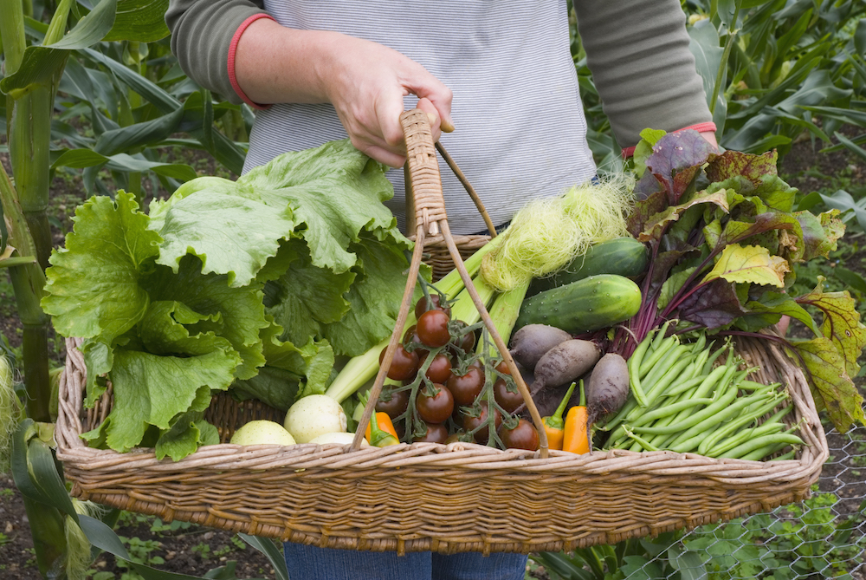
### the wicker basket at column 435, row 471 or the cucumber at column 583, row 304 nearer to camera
wicker basket

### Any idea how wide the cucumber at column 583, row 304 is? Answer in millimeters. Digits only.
46

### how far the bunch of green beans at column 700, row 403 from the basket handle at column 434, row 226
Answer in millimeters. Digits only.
294

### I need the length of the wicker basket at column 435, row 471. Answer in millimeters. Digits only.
560

